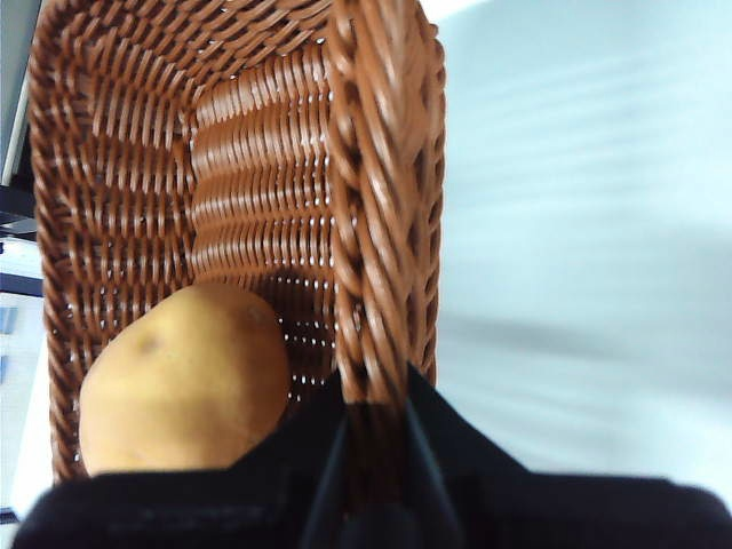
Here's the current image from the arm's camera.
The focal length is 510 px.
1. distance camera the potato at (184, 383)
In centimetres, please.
15.3 centimetres
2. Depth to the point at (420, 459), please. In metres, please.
0.090 metres
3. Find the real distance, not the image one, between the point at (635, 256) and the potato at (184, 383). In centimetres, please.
19.5 centimetres
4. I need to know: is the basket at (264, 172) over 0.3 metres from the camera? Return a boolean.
False
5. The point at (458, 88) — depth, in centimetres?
32.5 centimetres
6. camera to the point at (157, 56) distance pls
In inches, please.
8.7 inches
